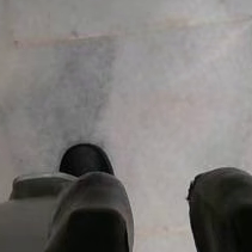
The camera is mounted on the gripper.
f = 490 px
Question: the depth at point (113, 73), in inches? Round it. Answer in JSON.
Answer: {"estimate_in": 25}

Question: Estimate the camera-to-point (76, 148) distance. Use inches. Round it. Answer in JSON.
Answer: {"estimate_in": 25}

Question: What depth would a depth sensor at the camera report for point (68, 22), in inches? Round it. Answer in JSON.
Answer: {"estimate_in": 25}

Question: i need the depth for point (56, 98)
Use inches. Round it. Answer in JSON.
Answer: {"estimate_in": 25}

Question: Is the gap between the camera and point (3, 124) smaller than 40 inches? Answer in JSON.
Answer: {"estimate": true}

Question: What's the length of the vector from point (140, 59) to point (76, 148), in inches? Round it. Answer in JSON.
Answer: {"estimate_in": 6}

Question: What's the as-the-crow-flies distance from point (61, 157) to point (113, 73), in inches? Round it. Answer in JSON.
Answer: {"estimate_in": 5}

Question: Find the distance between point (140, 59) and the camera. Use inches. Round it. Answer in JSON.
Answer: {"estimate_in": 25}

